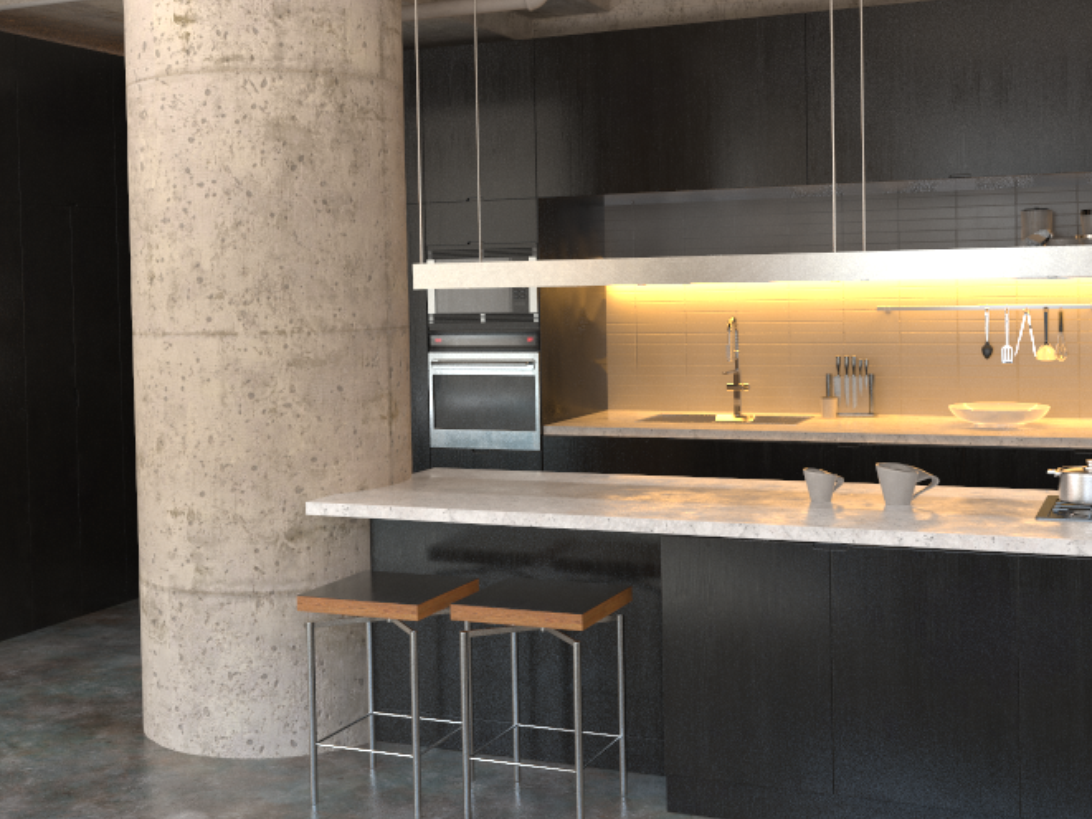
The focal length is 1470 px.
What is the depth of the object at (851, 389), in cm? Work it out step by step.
Opposite edges: (848, 355), (848, 416)
True size ≈ 33.4 cm
Size in pixels = 416 - 355 = 61 px
Distance = focal length · true size / size in pixels = 1470 · 33.4 / 61 = 804.9 cm
